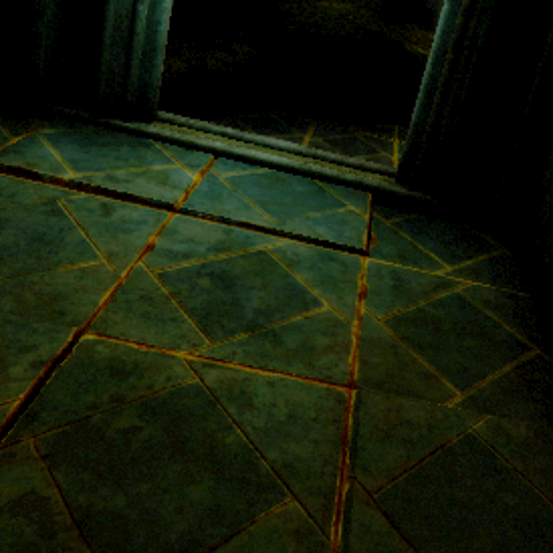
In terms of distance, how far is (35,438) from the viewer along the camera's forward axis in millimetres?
2419

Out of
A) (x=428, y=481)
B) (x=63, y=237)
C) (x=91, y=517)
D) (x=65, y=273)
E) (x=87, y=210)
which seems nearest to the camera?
(x=91, y=517)

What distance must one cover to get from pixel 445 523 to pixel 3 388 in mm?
1549

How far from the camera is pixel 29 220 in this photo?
349 centimetres

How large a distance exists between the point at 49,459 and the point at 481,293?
2254mm

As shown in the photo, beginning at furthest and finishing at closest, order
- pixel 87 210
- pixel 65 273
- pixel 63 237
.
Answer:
1. pixel 87 210
2. pixel 63 237
3. pixel 65 273

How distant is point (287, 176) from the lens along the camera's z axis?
440 centimetres

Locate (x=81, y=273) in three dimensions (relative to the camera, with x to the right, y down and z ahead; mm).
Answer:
(-841, -50, 3196)

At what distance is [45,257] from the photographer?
10.7 ft

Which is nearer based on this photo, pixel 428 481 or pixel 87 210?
pixel 428 481

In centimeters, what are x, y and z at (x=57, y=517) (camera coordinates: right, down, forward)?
(-59, 65, 220)

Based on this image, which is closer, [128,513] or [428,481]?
[128,513]

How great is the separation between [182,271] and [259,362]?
71cm

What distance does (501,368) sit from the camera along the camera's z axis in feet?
10.0

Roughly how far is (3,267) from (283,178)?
5.93 ft

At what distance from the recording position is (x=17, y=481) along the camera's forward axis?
2.28 metres

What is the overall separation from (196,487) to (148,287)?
1.10 metres

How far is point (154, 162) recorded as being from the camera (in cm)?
421

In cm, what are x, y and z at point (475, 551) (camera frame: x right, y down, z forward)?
(65, 86, 220)

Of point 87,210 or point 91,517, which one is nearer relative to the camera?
point 91,517

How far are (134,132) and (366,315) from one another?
2.18 meters

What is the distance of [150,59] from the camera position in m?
4.43

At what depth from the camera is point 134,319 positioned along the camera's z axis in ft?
9.77
